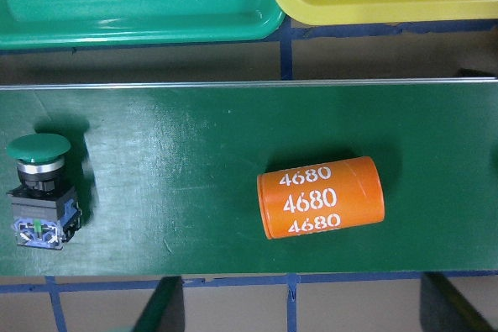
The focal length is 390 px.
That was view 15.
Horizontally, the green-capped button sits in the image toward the left.
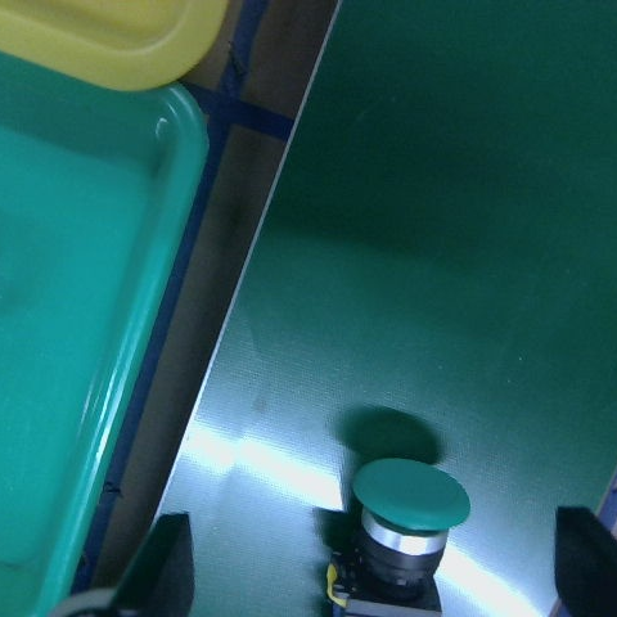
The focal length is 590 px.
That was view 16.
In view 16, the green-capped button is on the right.
